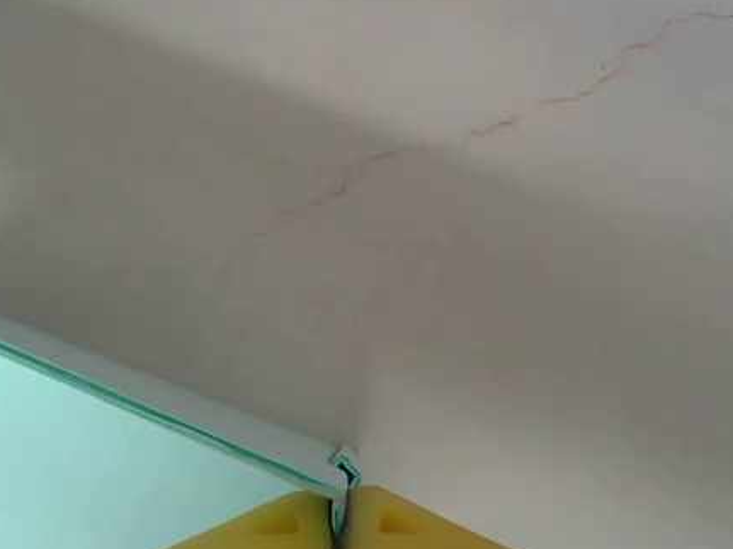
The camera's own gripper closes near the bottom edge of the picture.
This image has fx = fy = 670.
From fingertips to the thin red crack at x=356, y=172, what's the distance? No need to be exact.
~16 centimetres

